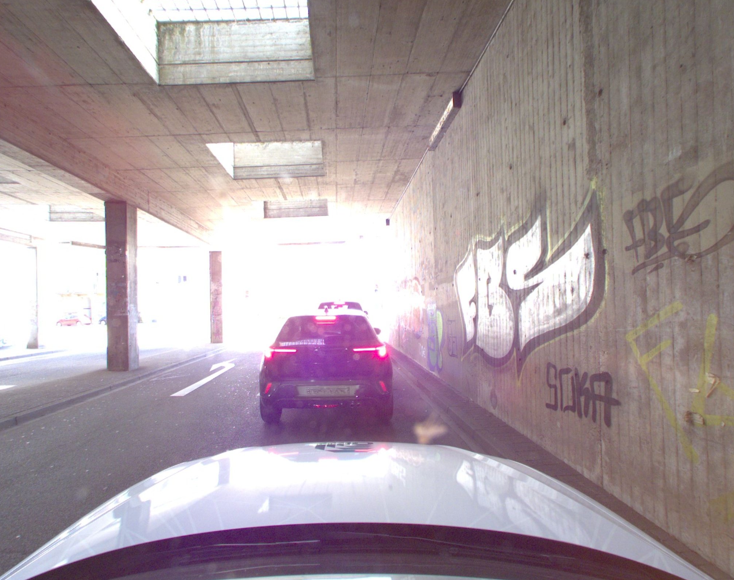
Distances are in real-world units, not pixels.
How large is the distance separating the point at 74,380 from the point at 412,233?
8.49 metres

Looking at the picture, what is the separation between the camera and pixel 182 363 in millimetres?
9621

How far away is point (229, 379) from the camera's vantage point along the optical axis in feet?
24.5

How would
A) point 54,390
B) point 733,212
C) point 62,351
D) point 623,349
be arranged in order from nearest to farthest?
1. point 733,212
2. point 623,349
3. point 54,390
4. point 62,351

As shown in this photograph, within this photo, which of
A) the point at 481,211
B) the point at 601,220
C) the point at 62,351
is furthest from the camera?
the point at 62,351

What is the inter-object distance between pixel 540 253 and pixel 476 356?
2.06 m

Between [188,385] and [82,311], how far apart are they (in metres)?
52.4

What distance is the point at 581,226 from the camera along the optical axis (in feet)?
10.3

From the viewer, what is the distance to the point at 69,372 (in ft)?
27.1

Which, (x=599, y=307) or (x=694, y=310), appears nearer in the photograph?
(x=694, y=310)

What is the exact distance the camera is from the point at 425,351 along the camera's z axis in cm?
851

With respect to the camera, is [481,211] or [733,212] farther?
[481,211]

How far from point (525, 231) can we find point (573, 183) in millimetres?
815

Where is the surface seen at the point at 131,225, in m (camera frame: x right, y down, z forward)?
(-5.84, -1.56, 8.41)

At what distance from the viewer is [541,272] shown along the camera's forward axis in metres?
3.70

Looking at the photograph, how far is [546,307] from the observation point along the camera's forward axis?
3.66m

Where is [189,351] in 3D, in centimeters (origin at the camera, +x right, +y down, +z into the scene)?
(-622, 214, 1185)

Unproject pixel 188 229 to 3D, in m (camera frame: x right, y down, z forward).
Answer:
(-6.15, -2.02, 11.81)

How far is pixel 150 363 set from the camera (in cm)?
916

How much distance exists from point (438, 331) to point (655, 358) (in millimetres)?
4912

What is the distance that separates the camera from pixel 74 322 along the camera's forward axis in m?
41.6

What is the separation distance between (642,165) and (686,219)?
1.71ft

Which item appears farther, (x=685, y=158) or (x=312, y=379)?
(x=312, y=379)
